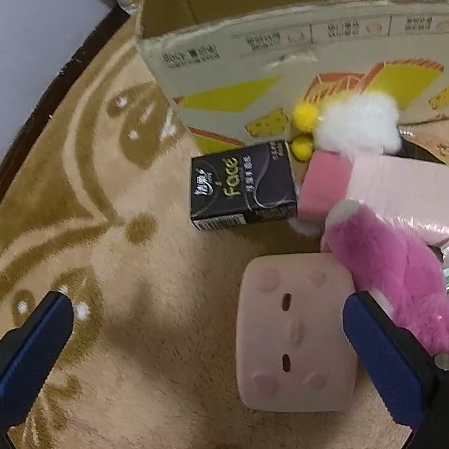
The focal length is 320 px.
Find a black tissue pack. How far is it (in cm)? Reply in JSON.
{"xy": [243, 187], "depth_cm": 19.0}
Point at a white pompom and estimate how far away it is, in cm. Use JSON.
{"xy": [360, 119], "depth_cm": 16.0}
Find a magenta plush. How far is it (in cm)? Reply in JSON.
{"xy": [404, 284], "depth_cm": 11.4}
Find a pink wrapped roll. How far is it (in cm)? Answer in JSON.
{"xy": [420, 195], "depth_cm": 14.0}
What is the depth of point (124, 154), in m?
0.27
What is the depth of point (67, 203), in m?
0.27
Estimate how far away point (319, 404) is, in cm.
11.3
